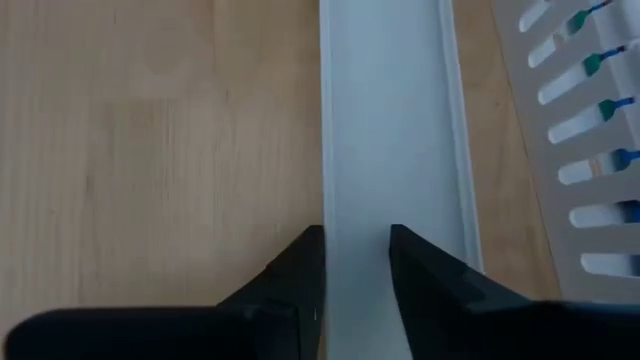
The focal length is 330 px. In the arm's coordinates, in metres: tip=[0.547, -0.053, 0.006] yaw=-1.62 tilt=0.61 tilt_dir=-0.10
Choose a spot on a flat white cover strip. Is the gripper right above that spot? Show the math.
Flat white cover strip: pixel (390, 120)
Going straight down, the gripper lands at: (352, 236)
Error right in the picture ≈ 0.013 m
Error up in the picture ≈ 0.041 m
Picture right, in the arm's axes = (cos(yaw), sin(yaw)) = (cos(-1.62), sin(-1.62)) = (-0.049, -0.999)
Picture up, in the arm's axes = (-sin(yaw), cos(yaw)) = (0.999, -0.049)
Move = error right * picture right + error up * picture up = 0.013 * (-0.049, -0.999) + 0.041 * (0.999, -0.049) = (0.040, -0.015) m
New position = tip + move = (0.547, -0.053) + (0.040, -0.015) = (0.587, -0.068) m
Length of the move = sqrt(0.040^2 + (-0.015)^2) = 0.043 m
Lined up (within 0.02 m)? 0.043 >= 0.02, so no
